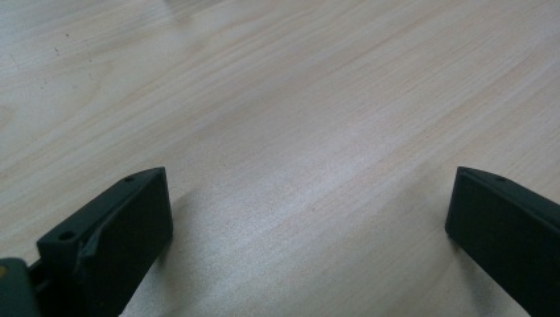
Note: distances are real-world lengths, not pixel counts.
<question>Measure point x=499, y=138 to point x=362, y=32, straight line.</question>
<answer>7.8 centimetres</answer>
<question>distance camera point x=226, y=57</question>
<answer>13.6 centimetres</answer>
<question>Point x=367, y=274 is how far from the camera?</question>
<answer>9.3 centimetres</answer>
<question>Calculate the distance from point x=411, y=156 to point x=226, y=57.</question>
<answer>9.3 centimetres</answer>
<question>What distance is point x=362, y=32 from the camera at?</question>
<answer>14.3 centimetres</answer>
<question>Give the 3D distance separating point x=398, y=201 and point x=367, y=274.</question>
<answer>2.9 centimetres</answer>
